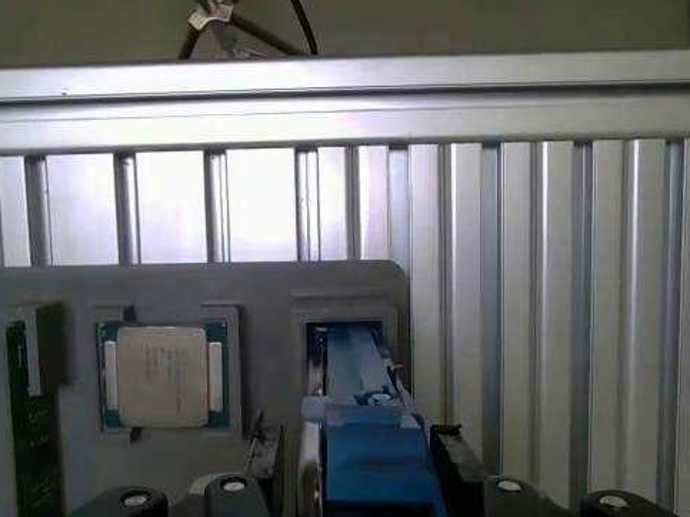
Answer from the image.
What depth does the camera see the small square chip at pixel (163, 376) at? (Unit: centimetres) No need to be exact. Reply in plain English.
In camera coordinates, the small square chip at pixel (163, 376) has a depth of 22 centimeters.

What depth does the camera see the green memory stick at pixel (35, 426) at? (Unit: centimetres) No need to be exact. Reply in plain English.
In camera coordinates, the green memory stick at pixel (35, 426) has a depth of 22 centimeters.

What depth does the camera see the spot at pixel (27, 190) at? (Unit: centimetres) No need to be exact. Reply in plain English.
In camera coordinates, the spot at pixel (27, 190) has a depth of 24 centimeters.

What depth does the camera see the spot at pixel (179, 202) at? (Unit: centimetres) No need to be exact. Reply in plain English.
In camera coordinates, the spot at pixel (179, 202) has a depth of 24 centimeters.

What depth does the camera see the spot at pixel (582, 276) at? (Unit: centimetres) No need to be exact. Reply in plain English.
In camera coordinates, the spot at pixel (582, 276) has a depth of 26 centimeters.

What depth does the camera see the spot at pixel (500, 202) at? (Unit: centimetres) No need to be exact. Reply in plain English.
In camera coordinates, the spot at pixel (500, 202) has a depth of 25 centimeters.

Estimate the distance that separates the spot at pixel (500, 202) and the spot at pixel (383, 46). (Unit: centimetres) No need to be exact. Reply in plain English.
The spot at pixel (383, 46) lies at a distance from the spot at pixel (500, 202) of about 86 centimeters.

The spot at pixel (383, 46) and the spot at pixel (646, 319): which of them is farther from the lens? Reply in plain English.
Between the spot at pixel (383, 46) and the spot at pixel (646, 319), the object deeper in the scene is the spot at pixel (383, 46).

